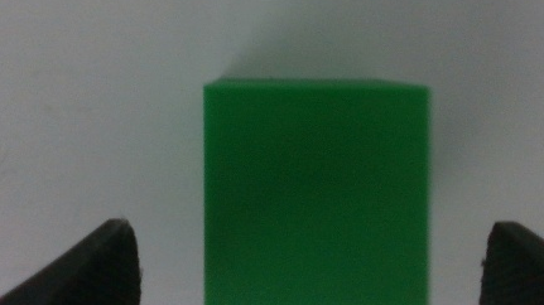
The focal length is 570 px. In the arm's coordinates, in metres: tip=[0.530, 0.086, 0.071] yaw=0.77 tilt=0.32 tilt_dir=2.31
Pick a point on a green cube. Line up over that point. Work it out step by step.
Green cube: pixel (317, 195)
Where the gripper would land: (308, 239)
Error right in the image ≈ 0.002 m
Error up in the image ≈ 0.011 m
Image right, in the arm's axes = (cos(yaw), sin(yaw)) = (cos(0.77), sin(0.77)) = (0.718, 0.696)
Image up, in the arm's axes = (-sin(yaw), cos(yaw)) = (-0.696, 0.718)
Move = error right × image right + error up × image up = 0.002 × (0.718, 0.696) + 0.011 × (-0.696, 0.718) = (-0.006, 0.009) m
Goal = tip + move = (0.530, 0.086) + (-0.006, 0.009) = (0.524, 0.095) m
Distance to move = √((-0.006)² + 0.009²) = 0.011 m
Lined up already (within 0.02 m)? 0.011 < 0.02, so yes
